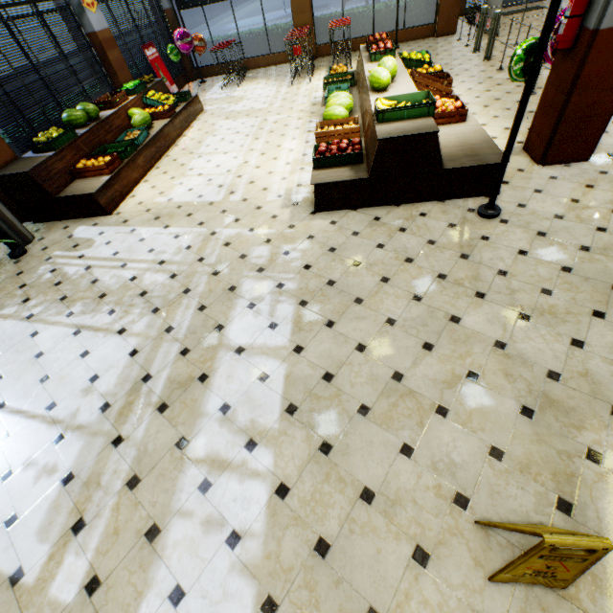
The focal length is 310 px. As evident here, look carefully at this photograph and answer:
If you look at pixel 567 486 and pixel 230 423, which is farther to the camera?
pixel 230 423

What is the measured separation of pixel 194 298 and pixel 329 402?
2.20 metres

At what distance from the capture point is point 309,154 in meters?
6.20

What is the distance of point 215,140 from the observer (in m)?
7.63

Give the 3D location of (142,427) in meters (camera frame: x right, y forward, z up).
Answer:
(-1.51, 2.81, -1.11)

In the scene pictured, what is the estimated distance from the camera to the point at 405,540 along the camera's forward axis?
6.54ft

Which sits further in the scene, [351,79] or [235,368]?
[351,79]

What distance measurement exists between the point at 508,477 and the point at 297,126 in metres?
7.76

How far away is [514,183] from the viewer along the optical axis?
4434 millimetres

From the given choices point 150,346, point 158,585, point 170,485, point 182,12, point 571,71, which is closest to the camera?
point 158,585

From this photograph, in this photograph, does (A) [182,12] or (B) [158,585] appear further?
(A) [182,12]

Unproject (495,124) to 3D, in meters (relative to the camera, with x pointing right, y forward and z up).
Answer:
(3.58, 5.80, 3.46)

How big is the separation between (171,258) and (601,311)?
16.7ft

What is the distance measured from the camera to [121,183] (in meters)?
6.10

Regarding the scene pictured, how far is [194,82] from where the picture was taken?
497 inches

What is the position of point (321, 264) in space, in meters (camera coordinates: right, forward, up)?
(0.19, 3.92, 0.53)

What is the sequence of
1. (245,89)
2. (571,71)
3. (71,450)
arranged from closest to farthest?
(71,450) < (571,71) < (245,89)

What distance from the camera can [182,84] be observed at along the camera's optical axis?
12.3 meters

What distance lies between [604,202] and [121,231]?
7118 mm

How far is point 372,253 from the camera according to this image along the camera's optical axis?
3910mm

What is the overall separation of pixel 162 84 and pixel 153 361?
31.5ft

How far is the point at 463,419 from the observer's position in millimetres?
2430

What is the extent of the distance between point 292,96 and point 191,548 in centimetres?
1061
